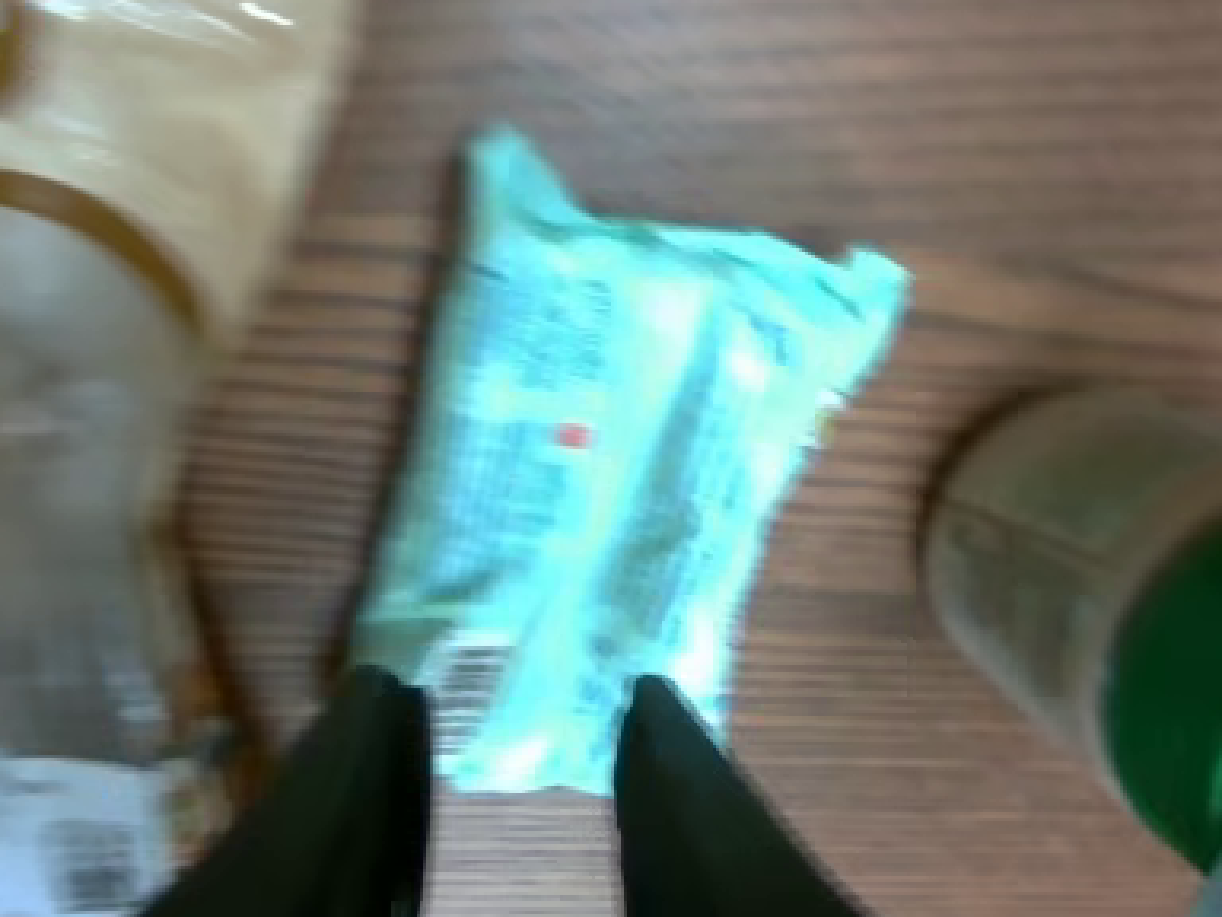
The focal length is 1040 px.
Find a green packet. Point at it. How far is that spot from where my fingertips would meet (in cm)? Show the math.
Where the fingertips would meet: at (502, 721), depth ≈ 9.5 cm
Green packet: at (653, 351), depth ≈ 17.1 cm
Ahead = object depth − fingertip depth = 17.1 − 9.5 = 7.6 cm
Right of the fingertips ≈ 2.4 cm
Down from the fingertips ≈ -3.4 cm
Total distance = √(ahead² + right² + down²) = √(7.6² + 2.4² + (-3.4)²) = 8.7 cm
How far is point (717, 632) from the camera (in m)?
0.18
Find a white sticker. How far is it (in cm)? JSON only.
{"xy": [33, 835], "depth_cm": 17.6}
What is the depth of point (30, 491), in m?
0.17
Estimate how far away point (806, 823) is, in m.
0.23
